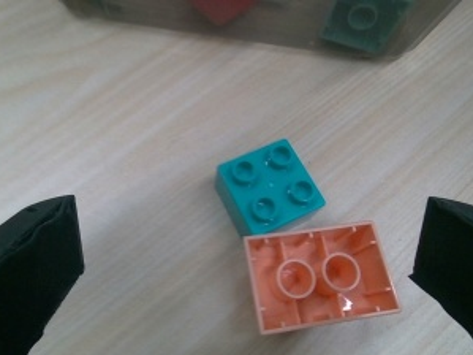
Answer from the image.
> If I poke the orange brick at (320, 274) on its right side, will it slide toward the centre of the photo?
Yes
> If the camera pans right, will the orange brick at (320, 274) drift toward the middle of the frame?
Yes
